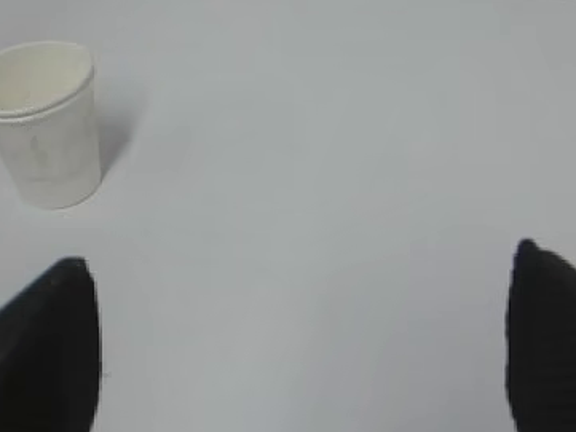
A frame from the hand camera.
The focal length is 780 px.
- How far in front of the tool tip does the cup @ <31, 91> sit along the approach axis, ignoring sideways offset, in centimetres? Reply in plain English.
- Looking down the gripper's axis, the fingertips are behind the cup @ <31, 91> by 37.6 centimetres.
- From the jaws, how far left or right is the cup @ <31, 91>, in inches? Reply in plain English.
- Laterally, the cup @ <31, 91> lies away from the gripper tips by 6.6 inches to the left.
